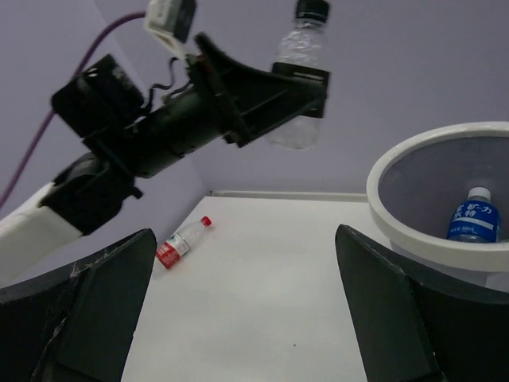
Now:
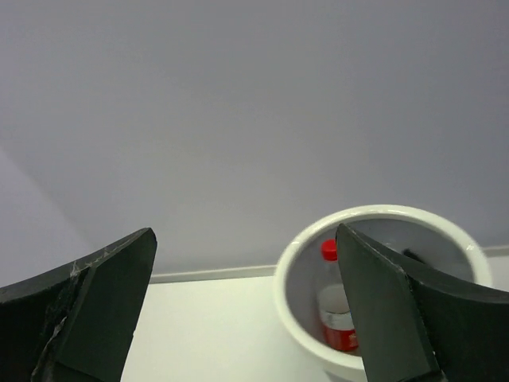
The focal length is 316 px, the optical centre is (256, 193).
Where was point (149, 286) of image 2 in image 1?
[234, 199]
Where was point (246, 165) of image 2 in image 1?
[345, 84]
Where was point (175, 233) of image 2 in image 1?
[264, 151]
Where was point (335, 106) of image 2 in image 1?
[458, 15]
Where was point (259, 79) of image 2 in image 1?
out of view
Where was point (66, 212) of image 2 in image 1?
hidden
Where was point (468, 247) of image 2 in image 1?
out of view
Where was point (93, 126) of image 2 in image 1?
hidden
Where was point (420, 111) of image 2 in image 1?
out of view
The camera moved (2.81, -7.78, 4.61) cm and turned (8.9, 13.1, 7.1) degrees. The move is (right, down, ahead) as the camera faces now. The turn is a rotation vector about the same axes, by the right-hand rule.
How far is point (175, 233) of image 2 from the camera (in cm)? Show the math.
Same point in image 1: (264, 151)
Lens distortion: small
Corrected for the turn = (264, 151) rotated by (-8.9, -13.1, -7.1) degrees = (189, 204)
Parallax in y = 204 - 233 = -29 px
Pixels from centre = 204 - 193 = 11 px
Depth = (focal length * move down - pixels from centre * move ahead) / parallax = (316 * (-7.78) - 11 * 4.61) / (-29) = (-2458.48 - 50.71) / (-29) = -2509.19 / (-29) = 86.5 cm
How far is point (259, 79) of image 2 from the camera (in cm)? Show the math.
Same point in image 1: out of view, so can't triangulate
Depth ~ 56.0 cm
